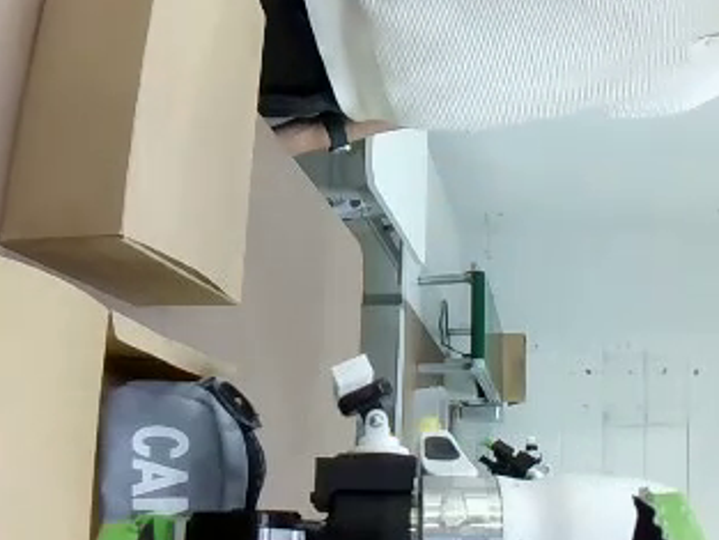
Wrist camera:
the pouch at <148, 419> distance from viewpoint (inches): 20.2
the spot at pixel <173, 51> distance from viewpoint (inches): 19.2
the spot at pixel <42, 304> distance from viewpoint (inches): 14.4
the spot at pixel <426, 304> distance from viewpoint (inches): 97.5
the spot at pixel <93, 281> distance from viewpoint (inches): 21.8
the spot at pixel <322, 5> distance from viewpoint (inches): 33.7
